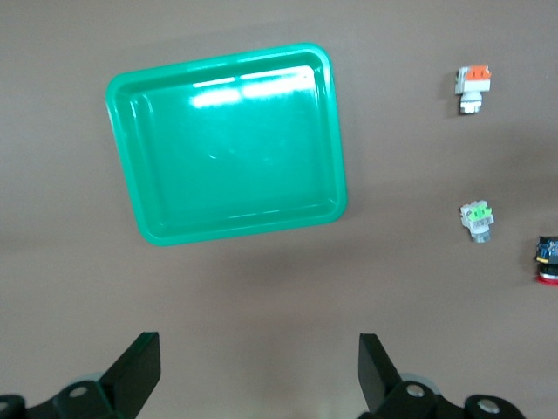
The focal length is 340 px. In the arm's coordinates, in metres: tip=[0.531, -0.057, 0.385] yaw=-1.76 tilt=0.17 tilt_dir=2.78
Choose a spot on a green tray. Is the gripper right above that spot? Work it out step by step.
Green tray: pixel (227, 144)
Where the gripper would land: (282, 190)
Error right in the image ≈ -0.085 m
Error up in the image ≈ 0.073 m
Image right, in the arm's axes = (cos(yaw), sin(yaw)) = (cos(-1.76), sin(-1.76)) = (-0.188, -0.982)
Image up, in the arm's axes = (-sin(yaw), cos(yaw)) = (0.982, -0.188)
Move = error right × image right + error up × image up = -0.085 × (-0.188, -0.982) + 0.073 × (0.982, -0.188) = (0.088, 0.070) m
New position = tip + move = (0.531, -0.057) + (0.088, 0.070) = (0.619, 0.013) m
Distance to move = √(0.088² + 0.070²) = 0.112 m
Lined up (within 0.02 m)? 0.112 ≥ 0.02, so no
